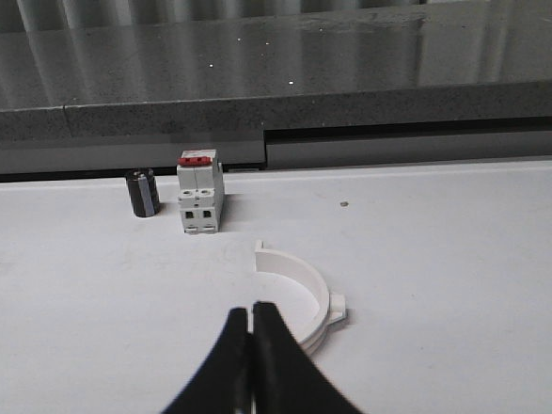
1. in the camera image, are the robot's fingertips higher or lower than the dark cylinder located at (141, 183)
Lower.
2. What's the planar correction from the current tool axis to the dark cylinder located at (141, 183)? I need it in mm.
117 mm to the left and 69 mm down.
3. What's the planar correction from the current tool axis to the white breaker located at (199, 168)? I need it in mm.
52 mm to the left and 44 mm down.
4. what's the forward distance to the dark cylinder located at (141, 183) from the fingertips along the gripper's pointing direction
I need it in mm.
~367 mm.
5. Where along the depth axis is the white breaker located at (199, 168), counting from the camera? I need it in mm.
~447 mm.
